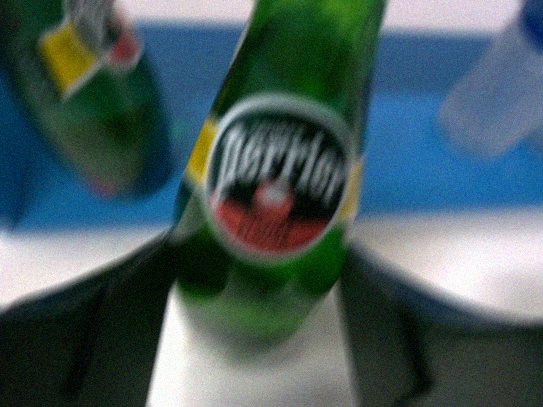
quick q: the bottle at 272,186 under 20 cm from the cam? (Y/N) Y
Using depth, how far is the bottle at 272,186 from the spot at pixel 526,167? 29 cm
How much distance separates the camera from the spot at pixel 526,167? 28 cm
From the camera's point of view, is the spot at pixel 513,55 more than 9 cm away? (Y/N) Y
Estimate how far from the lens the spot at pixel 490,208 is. 26 cm
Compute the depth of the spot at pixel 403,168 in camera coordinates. 27 cm
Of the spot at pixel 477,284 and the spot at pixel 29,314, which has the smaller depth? The spot at pixel 29,314
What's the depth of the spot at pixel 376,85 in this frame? 30 cm
